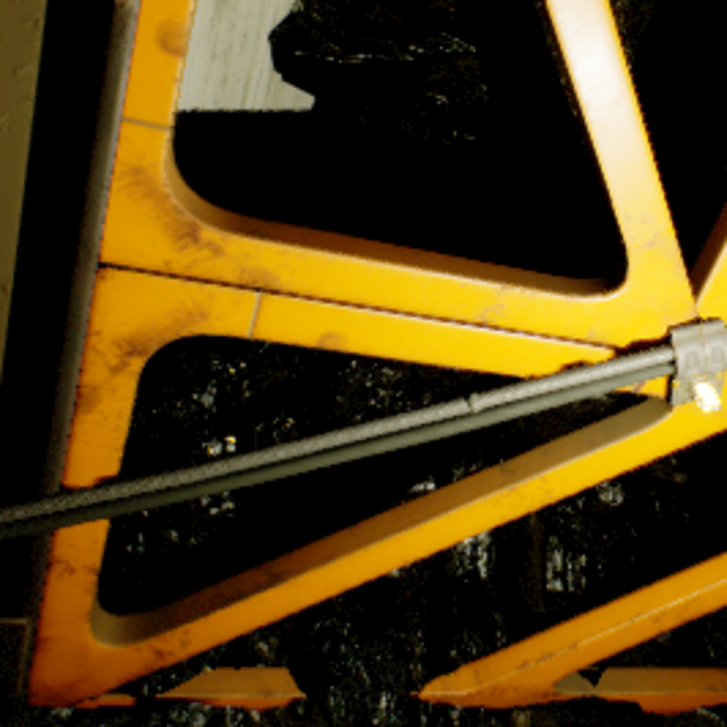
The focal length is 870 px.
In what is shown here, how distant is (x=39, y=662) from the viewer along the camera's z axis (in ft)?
13.7

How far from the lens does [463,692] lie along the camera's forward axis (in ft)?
15.3

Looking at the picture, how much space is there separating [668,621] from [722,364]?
1.79m

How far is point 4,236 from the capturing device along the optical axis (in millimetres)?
3084

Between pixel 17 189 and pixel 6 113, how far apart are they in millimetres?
255

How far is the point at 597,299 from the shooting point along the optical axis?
3.22 meters

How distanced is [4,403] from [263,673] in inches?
74.2

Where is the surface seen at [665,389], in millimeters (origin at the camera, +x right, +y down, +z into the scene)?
(1263, 114, 3527)

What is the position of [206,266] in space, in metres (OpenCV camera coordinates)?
(-0.48, -0.34, 3.05)

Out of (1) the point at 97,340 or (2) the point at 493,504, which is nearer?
(1) the point at 97,340

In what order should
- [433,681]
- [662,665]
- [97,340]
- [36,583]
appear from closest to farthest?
1. [97,340]
2. [36,583]
3. [433,681]
4. [662,665]

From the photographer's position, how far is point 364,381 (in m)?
5.13

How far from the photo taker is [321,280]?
122 inches

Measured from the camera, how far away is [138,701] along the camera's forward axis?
440 centimetres

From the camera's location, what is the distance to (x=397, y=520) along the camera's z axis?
13.0 ft

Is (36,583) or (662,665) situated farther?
(662,665)

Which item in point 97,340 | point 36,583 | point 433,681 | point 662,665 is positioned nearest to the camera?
point 97,340

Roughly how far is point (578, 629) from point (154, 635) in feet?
6.55

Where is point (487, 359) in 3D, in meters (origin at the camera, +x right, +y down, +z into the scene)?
(0.49, -0.02, 3.36)

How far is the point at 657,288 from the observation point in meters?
3.20

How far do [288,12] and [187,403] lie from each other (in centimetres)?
208

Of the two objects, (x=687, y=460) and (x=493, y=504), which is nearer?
(x=493, y=504)

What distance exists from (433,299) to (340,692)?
7.34 ft
